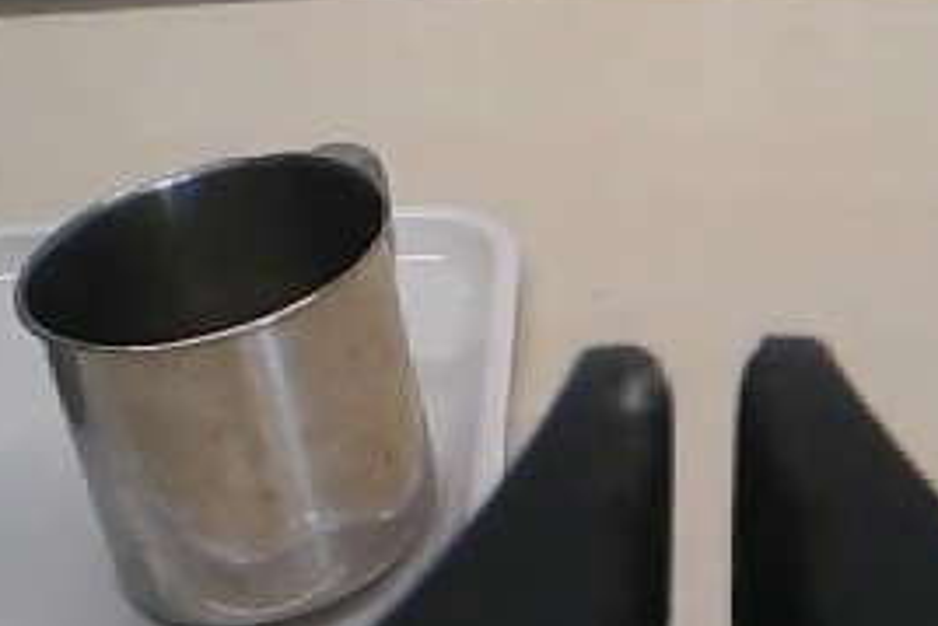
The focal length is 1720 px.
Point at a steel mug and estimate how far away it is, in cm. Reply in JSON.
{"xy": [292, 396], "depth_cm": 36.4}
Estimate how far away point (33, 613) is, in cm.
40.4
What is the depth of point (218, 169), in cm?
42.0
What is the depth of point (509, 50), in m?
0.67
